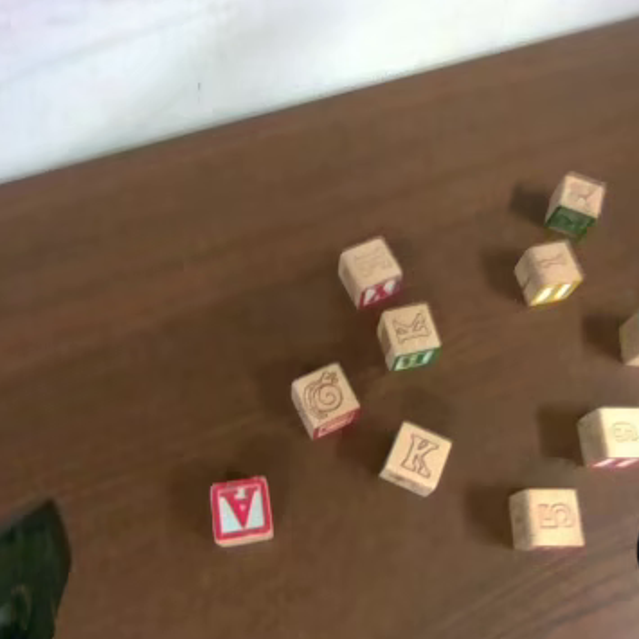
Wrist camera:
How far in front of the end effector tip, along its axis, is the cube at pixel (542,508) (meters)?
0.177 m in the pointing direction.
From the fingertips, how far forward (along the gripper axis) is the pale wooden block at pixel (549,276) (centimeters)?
Roughly 29.8 cm ahead of the tips.
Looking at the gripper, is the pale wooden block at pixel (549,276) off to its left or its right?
Hmm, right.
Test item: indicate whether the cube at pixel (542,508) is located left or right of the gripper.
Easy: right.
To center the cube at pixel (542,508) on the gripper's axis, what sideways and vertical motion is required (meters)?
The sideways and vertical offset from the gripper's axis to the cube at pixel (542,508) is 0.104 m to the right and 0.165 m down.
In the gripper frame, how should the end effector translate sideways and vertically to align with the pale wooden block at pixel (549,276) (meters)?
It's 0.130 m to the right and 0.073 m down.
